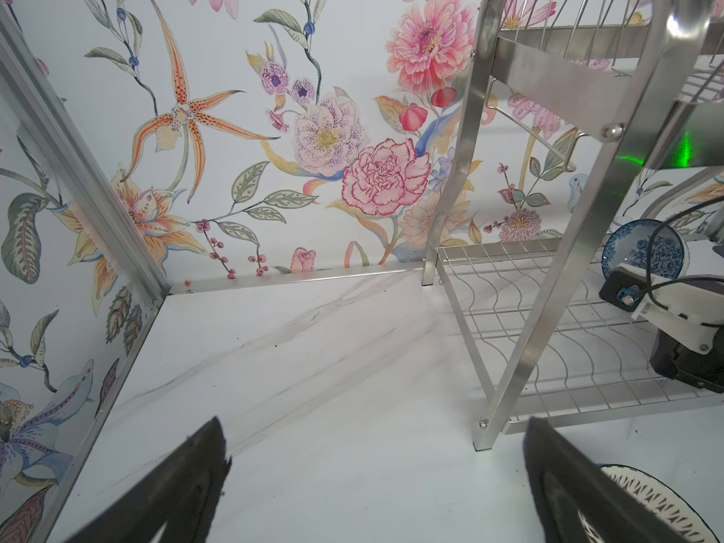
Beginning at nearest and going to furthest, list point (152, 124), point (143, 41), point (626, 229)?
point (143, 41)
point (152, 124)
point (626, 229)

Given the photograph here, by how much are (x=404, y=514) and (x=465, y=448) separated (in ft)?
0.324

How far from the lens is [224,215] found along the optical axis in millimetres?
539

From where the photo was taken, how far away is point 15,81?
366 mm

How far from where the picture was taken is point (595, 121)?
17.0 cm

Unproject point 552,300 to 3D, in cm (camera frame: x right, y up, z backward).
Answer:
(13.3, -1.9, -20.6)

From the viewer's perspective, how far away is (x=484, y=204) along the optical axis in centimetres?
58.4

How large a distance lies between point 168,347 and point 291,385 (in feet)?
0.692

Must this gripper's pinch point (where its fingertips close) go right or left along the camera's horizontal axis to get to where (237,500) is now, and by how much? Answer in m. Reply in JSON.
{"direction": "left", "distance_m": 0.139}

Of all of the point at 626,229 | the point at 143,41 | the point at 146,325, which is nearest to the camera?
the point at 143,41

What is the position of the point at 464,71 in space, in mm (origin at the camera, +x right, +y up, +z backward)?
(154, 278, -439)

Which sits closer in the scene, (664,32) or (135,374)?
(664,32)

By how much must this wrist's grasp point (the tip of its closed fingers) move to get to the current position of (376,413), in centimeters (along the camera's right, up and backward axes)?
(1.6, -12.5, -30.9)

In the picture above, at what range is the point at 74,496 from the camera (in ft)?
1.171

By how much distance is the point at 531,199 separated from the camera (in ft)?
1.936

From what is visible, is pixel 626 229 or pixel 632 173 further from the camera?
pixel 626 229

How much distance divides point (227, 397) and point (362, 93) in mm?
447

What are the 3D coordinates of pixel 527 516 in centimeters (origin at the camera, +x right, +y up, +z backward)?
(17.6, -24.3, -32.0)

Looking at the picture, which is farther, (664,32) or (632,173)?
(632,173)

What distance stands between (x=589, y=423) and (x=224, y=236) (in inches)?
24.40

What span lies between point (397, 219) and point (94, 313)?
50.7 centimetres

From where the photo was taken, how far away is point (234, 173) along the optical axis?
497 mm

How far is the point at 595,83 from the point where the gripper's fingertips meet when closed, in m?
0.211

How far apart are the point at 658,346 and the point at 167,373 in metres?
0.619

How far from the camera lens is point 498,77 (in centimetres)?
27.9

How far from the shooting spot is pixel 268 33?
15.34 inches

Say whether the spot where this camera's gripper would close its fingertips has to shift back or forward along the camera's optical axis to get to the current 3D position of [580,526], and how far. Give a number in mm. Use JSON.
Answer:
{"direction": "back", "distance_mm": 18}
